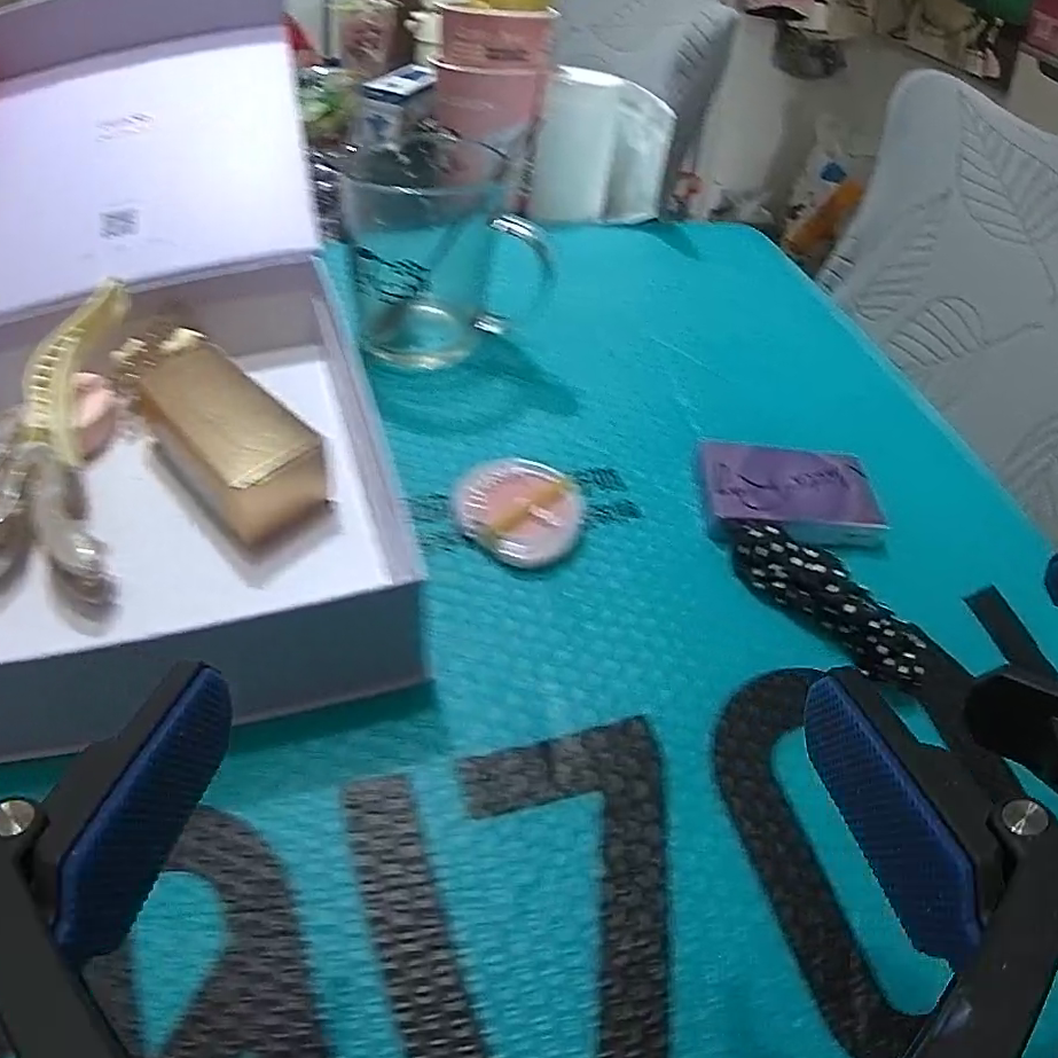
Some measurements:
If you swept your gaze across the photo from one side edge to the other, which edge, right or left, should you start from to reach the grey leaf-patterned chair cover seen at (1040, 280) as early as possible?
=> right
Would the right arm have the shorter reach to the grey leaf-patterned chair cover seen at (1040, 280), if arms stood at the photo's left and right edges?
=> yes
